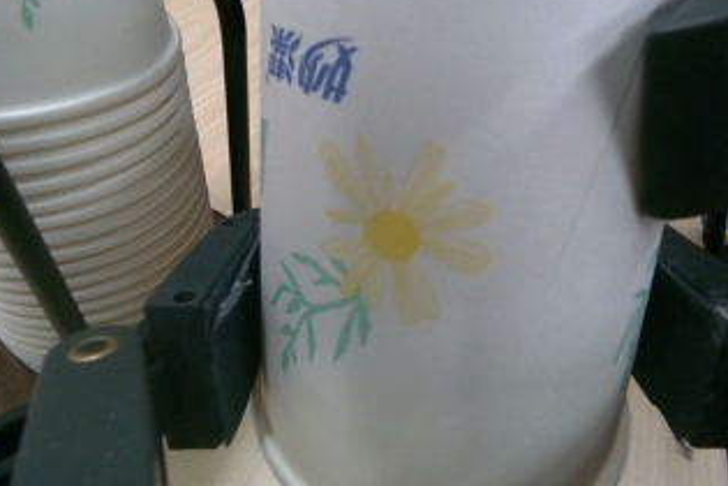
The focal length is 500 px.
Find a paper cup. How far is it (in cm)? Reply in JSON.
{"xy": [463, 239], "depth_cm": 4.8}
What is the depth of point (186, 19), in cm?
38.2
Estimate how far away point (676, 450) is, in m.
0.188
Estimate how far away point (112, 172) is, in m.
0.115
